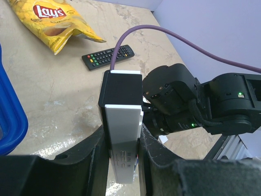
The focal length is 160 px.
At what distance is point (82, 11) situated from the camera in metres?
0.54

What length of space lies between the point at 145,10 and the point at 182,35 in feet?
0.73

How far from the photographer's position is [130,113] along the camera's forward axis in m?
0.08

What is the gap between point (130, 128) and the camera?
95mm

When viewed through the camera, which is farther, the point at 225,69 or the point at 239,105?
the point at 225,69

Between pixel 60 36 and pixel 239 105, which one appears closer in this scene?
pixel 239 105

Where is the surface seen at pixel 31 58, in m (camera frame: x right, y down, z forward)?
(-0.240, -0.097, 0.370)

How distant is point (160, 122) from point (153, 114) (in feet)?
0.07

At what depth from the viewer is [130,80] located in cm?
9.1

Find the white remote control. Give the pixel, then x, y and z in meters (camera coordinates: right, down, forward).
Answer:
(122, 139), at (-0.007, 0.026, 0.105)

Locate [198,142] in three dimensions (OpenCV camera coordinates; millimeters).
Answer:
(236, 154, 572)

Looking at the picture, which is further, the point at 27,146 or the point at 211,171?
the point at 27,146

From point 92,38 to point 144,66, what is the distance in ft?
0.75

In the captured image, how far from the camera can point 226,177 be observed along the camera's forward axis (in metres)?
0.03

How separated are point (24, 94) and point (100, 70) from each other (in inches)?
8.07

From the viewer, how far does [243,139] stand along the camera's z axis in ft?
2.40

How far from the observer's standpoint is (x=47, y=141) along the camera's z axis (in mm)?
315

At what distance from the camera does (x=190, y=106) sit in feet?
0.72
